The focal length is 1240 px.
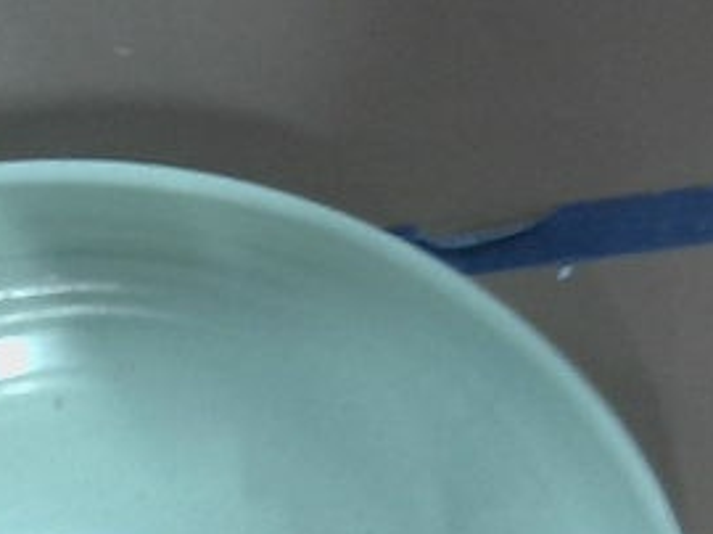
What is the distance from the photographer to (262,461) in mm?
201

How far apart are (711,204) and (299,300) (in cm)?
6.8

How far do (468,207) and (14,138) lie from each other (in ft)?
0.233

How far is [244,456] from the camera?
200mm

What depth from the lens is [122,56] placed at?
0.185m

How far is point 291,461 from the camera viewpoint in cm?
20.1

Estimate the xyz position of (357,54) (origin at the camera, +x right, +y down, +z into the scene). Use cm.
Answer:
(0.0, -3.2, 19.0)

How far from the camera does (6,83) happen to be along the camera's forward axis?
0.184 metres

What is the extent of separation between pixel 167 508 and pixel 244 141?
6.2cm

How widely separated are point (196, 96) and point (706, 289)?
3.44 inches

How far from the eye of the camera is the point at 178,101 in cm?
18.8

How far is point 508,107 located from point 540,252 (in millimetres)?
24

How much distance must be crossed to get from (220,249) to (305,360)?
24 millimetres

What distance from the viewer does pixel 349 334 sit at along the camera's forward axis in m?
0.189

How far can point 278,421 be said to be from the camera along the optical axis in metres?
0.198

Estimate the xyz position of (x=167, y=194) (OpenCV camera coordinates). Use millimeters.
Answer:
(-26, -10, 172)

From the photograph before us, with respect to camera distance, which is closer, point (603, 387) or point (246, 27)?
point (246, 27)

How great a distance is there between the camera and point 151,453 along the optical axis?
7.80 inches

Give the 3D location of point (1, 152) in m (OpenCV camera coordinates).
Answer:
(-0.054, -0.018, 0.187)
